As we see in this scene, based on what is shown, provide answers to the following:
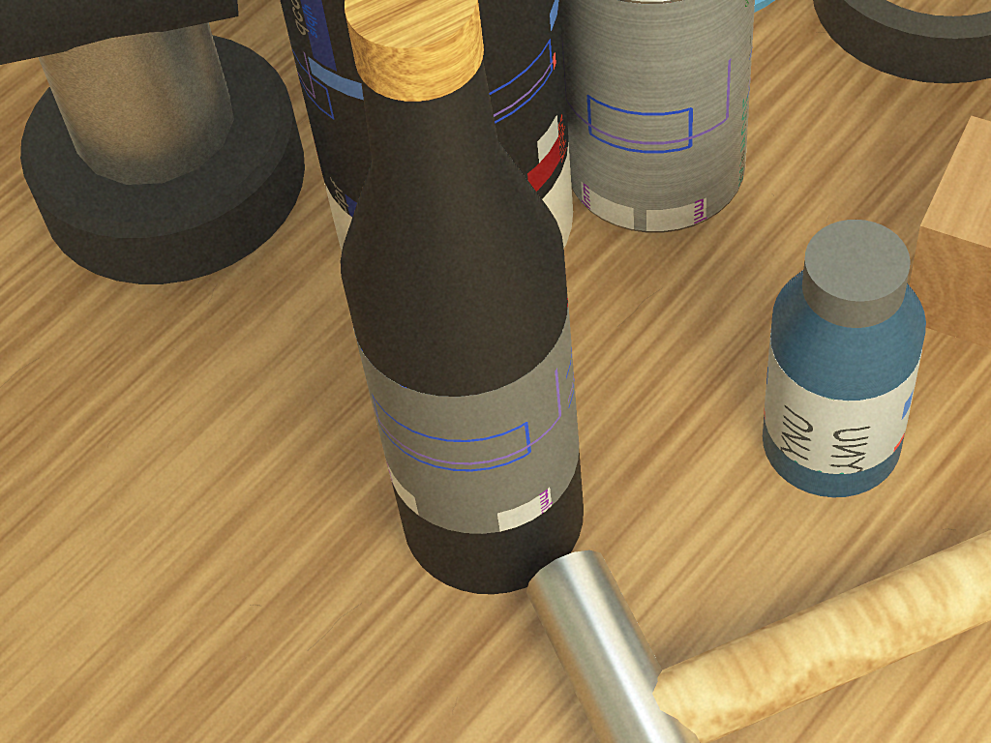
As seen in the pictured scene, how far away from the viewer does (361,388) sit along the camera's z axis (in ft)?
2.045

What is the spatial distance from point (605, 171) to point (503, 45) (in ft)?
0.319

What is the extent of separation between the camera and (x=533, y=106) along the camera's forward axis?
1.885ft

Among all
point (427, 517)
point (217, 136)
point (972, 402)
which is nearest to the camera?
point (427, 517)

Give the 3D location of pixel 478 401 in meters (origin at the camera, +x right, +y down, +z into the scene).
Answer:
(-0.005, 0.008, 0.482)

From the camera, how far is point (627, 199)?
0.634m

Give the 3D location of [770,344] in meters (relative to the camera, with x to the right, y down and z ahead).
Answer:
(0.085, -0.008, 0.551)

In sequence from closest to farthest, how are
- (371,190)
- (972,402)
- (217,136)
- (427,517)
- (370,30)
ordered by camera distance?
(370,30), (371,190), (427,517), (972,402), (217,136)

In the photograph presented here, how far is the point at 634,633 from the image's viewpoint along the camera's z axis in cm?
53.7

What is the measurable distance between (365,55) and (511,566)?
210mm

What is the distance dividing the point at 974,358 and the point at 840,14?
0.508 ft

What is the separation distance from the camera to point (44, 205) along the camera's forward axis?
64.1 centimetres

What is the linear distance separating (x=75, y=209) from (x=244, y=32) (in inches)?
5.18

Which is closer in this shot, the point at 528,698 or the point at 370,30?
the point at 370,30

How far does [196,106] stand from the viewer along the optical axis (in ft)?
2.040

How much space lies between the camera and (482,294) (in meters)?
0.453

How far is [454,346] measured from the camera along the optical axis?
0.460 m

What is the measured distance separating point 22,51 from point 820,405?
274 mm

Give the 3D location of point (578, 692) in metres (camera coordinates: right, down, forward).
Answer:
(0.025, 0.096, 0.535)

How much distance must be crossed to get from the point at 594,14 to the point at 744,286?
4.80 inches

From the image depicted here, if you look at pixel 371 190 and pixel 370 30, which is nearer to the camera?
pixel 370 30

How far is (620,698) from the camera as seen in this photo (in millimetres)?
522
